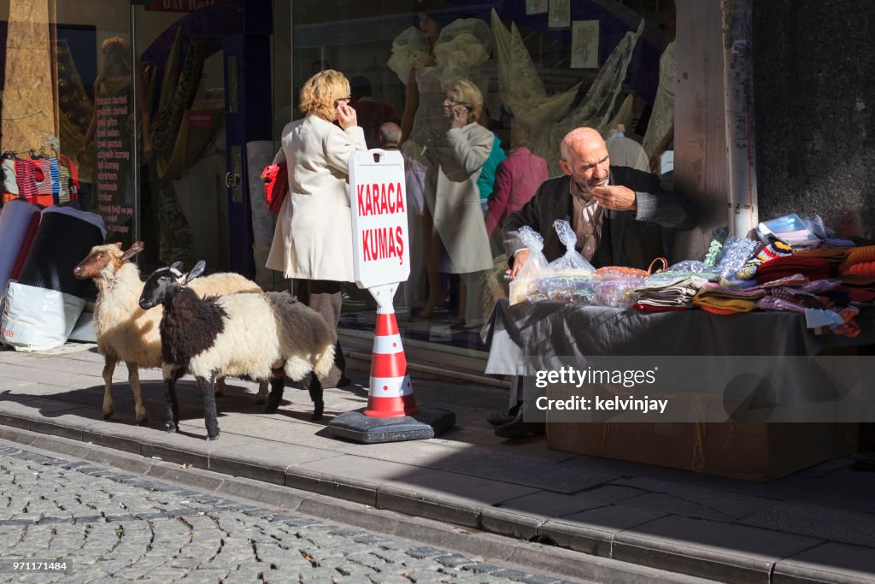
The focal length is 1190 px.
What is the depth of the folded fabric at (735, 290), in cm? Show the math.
Edges: (699, 289), (766, 293)
Actual span: about 33.7 cm
Apparent span = sqrt((766 - 699)^2 + (293 - 289)^2) = 67 px
Depth = focal length * actual span / apparent span = 1190 * 33.7 / 67 = 598.6 cm
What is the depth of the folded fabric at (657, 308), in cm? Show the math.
Edges: (633, 305), (689, 309)
Actual span: about 29.2 cm
Apparent span = sqrt((689 - 633)^2 + (309 - 305)^2) = 56 px
Depth = focal length * actual span / apparent span = 1190 * 29.2 / 56 = 620.5 cm
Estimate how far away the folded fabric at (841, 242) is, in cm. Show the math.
Edges: (822, 243), (856, 245)
Actual span: about 18.3 cm
Apparent span = sqrt((856 - 822)^2 + (245 - 243)^2) = 34 px
Depth = focal length * actual span / apparent span = 1190 * 18.3 / 34 = 640.5 cm
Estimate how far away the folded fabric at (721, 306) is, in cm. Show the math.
Edges: (694, 302), (755, 307)
Actual span: about 30.2 cm
Apparent span = sqrt((755 - 694)^2 + (307 - 302)^2) = 61 px
Depth = focal length * actual span / apparent span = 1190 * 30.2 / 61 = 589.1 cm
